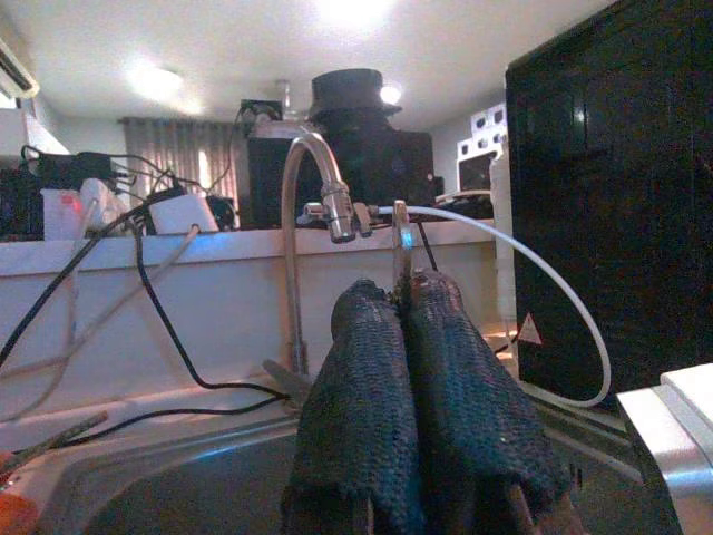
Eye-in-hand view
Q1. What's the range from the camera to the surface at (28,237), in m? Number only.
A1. 0.531

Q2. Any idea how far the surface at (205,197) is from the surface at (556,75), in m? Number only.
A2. 0.452

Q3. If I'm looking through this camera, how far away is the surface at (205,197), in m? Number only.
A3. 0.572

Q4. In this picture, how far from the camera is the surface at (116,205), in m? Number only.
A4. 0.550

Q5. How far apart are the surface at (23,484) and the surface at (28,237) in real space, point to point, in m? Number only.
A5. 0.272

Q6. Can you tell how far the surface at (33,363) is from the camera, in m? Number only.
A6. 0.496

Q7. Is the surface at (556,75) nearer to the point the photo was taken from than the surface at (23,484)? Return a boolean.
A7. false

